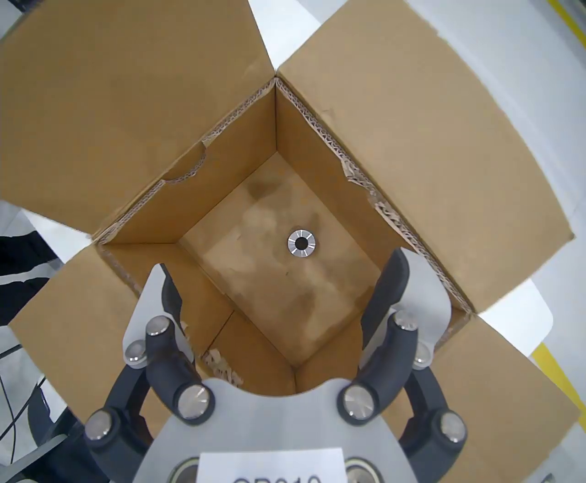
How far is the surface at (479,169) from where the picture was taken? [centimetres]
19.2 centimetres
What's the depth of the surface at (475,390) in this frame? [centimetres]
19.1 centimetres
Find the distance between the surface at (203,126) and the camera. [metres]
0.196 metres
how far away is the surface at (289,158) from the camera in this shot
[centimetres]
32.7 centimetres
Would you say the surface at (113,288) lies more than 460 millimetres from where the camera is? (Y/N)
N
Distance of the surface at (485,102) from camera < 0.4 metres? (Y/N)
Y
